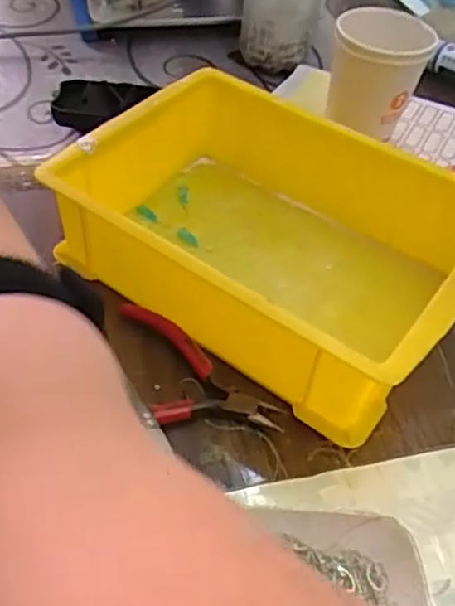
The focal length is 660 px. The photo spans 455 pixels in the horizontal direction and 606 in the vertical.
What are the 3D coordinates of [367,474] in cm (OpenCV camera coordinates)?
(7.4, 9.1, 35.8)

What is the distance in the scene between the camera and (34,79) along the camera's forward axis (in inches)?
23.58

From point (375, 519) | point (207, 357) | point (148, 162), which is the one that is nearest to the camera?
point (375, 519)

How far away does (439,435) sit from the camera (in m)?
0.38

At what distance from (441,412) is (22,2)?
0.61 m

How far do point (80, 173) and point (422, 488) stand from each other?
0.27m

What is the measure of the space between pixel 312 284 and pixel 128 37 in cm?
37.0

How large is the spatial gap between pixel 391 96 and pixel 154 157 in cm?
18.3

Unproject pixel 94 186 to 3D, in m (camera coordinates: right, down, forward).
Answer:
(-0.086, -0.075, 0.418)

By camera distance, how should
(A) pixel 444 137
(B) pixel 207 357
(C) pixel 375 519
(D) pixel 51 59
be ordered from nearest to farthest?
(C) pixel 375 519 < (B) pixel 207 357 < (A) pixel 444 137 < (D) pixel 51 59

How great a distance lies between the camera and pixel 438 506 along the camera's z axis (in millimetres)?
351

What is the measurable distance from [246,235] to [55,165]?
0.15 m

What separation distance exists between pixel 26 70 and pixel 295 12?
0.26 meters

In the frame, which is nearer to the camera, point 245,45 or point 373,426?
point 373,426

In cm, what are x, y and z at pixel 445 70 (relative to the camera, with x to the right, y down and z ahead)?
(21.0, -22.5, 64.5)

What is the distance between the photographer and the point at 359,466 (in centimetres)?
36.0

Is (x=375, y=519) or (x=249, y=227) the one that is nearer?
(x=375, y=519)

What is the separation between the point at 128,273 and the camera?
0.40 meters

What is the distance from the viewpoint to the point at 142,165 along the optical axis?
1.510ft

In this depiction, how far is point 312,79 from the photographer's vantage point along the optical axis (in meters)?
0.61

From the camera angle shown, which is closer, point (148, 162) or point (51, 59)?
point (148, 162)

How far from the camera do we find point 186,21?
2.188ft

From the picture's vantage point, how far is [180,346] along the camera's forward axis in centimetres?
39.1
